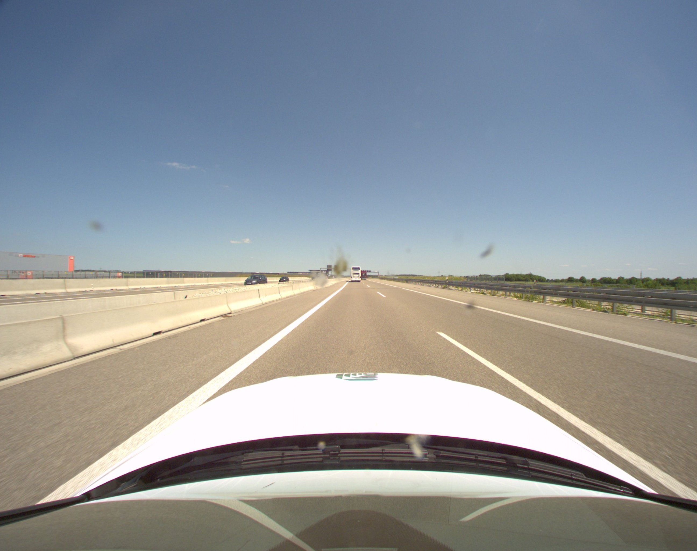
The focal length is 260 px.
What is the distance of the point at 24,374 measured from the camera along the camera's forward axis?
13.7ft

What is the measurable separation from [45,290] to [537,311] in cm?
3454

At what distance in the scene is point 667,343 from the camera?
5745 millimetres

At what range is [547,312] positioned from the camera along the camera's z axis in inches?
421

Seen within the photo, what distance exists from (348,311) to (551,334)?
282 inches

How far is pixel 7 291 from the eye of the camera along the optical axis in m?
19.2

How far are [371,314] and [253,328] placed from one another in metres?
4.61

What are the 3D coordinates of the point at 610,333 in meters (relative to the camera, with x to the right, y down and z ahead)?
(6.68, 1.53, 6.79)

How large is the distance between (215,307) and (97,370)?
5.80 meters

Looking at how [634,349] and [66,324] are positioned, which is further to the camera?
[634,349]

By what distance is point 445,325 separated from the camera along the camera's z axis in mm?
7994

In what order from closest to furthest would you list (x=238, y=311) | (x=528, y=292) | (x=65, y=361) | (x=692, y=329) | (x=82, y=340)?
(x=65, y=361) < (x=82, y=340) < (x=692, y=329) < (x=238, y=311) < (x=528, y=292)

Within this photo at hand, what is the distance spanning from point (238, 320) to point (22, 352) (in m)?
5.26

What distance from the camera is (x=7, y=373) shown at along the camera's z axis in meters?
3.96

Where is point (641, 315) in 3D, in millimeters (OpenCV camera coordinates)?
(11045, 1581, 9992)

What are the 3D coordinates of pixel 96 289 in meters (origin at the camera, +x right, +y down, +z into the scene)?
(-25.17, 1.49, 25.50)

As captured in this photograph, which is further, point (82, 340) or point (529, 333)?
point (529, 333)

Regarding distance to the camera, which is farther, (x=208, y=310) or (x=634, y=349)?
(x=208, y=310)

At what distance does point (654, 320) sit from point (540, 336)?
5.84 m

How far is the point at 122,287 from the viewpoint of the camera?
28.5m

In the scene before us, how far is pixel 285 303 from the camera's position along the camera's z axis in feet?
49.4

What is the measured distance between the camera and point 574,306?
12.8 m

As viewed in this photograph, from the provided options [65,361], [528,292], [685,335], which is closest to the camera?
[65,361]
